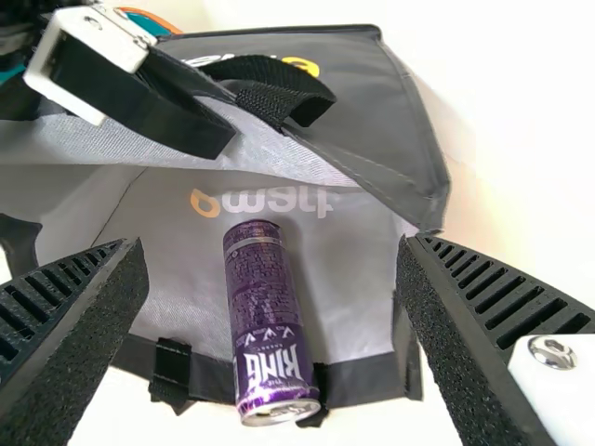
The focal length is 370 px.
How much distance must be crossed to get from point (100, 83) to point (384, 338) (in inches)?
9.09

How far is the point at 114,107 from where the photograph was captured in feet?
0.547

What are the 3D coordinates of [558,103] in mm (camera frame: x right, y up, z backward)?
(239, 109, -332)

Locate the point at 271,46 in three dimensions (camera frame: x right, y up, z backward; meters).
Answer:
(-0.024, 0.163, -0.337)

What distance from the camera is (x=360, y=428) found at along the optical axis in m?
0.325

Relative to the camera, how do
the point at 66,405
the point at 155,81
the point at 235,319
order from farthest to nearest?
1. the point at 235,319
2. the point at 155,81
3. the point at 66,405

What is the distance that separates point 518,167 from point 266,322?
0.335 m

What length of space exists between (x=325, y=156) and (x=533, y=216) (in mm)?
361

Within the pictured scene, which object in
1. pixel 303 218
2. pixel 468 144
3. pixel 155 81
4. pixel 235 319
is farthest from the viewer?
pixel 468 144

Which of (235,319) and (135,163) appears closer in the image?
(135,163)

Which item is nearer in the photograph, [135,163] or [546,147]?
[135,163]

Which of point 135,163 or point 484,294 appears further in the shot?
point 135,163

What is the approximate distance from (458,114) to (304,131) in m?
0.311

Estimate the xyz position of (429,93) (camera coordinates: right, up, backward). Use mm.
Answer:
(161, 157, -443)

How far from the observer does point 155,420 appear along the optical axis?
0.340m

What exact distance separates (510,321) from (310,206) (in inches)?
11.72

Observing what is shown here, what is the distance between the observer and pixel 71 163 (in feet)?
0.705

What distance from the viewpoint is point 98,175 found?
10.18 inches

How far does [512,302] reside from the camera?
0.076m

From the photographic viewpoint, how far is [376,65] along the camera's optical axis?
299mm

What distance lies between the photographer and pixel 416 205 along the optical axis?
0.158 meters

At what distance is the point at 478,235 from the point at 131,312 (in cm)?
40.2

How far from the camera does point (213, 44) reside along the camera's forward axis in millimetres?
359
